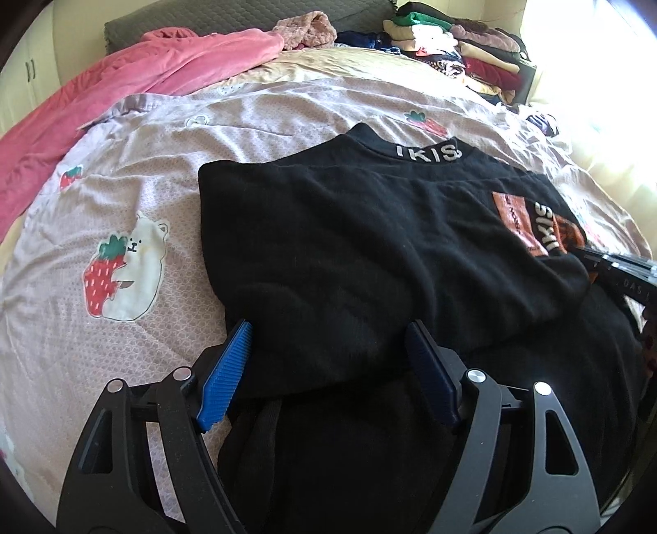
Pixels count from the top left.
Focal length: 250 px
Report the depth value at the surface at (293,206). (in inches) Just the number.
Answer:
5
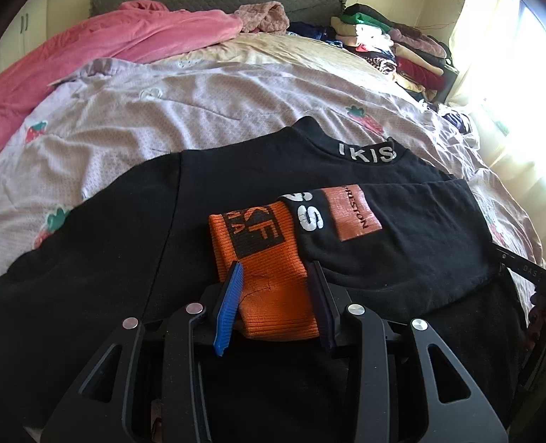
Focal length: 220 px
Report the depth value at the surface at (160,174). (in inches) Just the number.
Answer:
5
